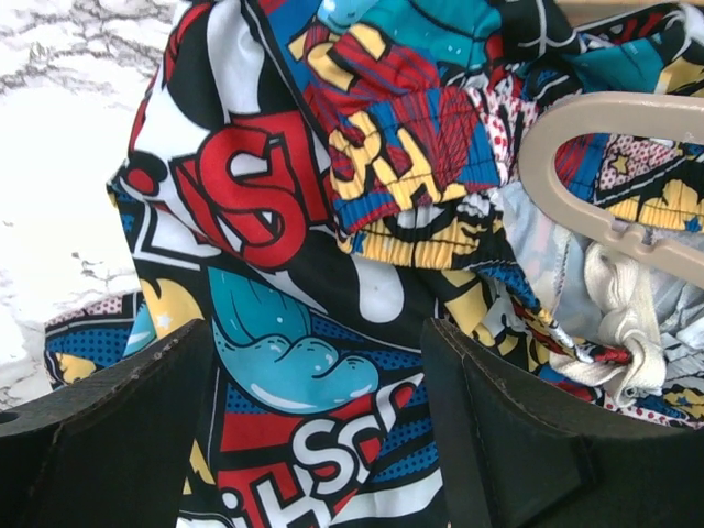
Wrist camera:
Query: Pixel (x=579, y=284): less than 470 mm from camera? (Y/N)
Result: Y
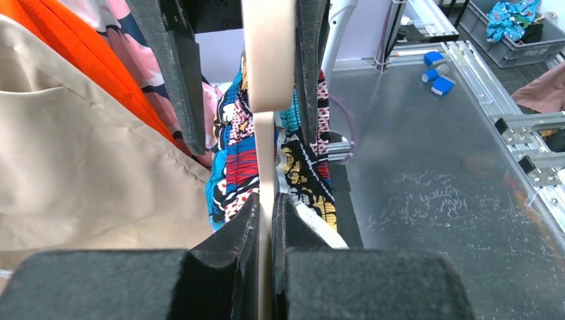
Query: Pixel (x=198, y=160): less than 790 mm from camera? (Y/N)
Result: Y
